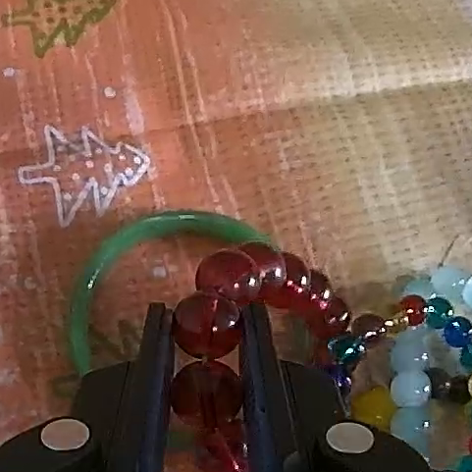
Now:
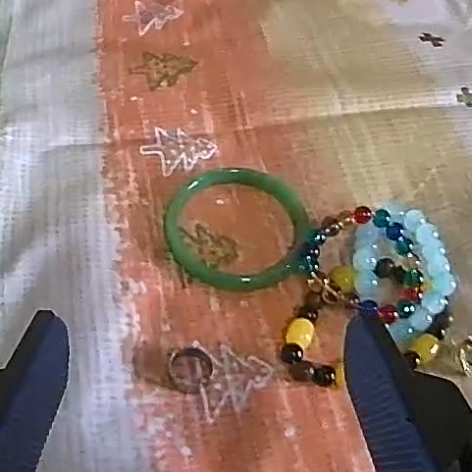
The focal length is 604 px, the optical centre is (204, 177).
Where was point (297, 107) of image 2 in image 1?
[285, 82]
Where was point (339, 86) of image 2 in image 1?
[348, 44]
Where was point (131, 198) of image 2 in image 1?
[4, 280]
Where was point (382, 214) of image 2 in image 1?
[438, 300]
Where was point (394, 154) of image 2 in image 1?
[442, 169]
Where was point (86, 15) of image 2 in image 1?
out of view
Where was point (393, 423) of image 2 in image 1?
on the gripper
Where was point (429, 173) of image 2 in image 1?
out of view
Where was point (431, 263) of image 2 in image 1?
out of view
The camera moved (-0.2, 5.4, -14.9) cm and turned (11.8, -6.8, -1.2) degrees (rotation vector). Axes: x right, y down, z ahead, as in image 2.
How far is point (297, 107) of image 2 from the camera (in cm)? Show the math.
Same point in image 1: (285, 82)
Lens distortion: small
Corrected for the turn = (285, 82) rotated by (-11.8, 6.8, 1.2) degrees = (359, 209)
Disparity in y = 209 - 107 = 102 px
Pixels from centre = 209 - 177 = 32 px
Depth = (focal length * move down - pixels from centre * move ahead) / disparity = (604 * 5.4 - 32 * (-14.9)) / 102 = (3261.6 - (-476.8)) / 102 = 3738.4 / 102 = 36.7 cm
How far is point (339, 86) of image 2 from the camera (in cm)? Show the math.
Same point in image 1: (348, 44)
Lens distortion: too large to triangulate
Depth ~ 37.6 cm
